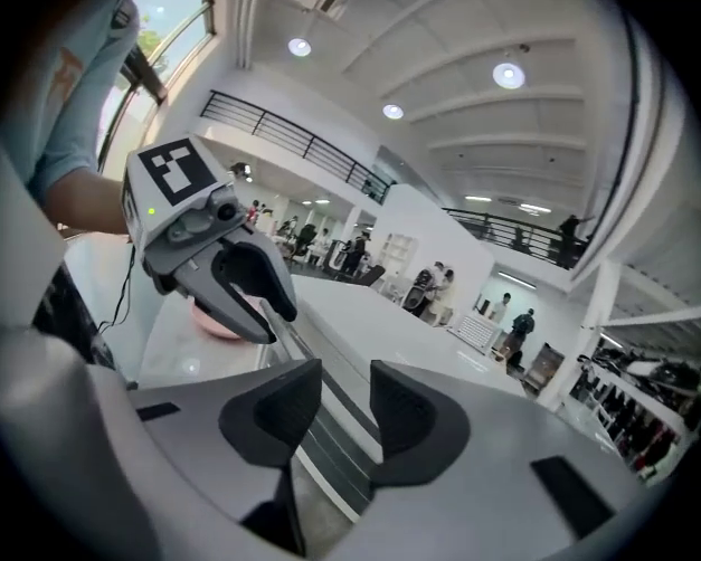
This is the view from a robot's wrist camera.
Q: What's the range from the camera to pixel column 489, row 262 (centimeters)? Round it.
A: 276 cm
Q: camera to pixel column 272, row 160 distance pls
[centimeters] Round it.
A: 374 cm
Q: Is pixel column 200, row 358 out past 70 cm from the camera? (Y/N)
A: N
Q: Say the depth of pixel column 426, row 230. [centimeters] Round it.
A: 396 cm
